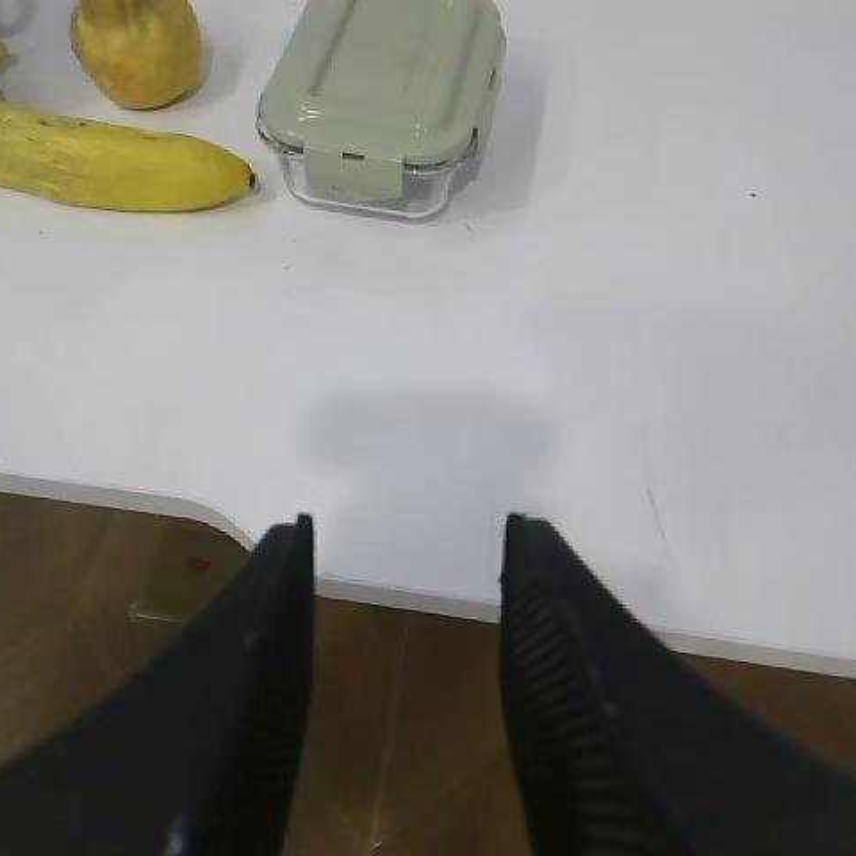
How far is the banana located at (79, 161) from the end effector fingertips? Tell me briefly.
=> Around 36.0 centimetres, I'd say.
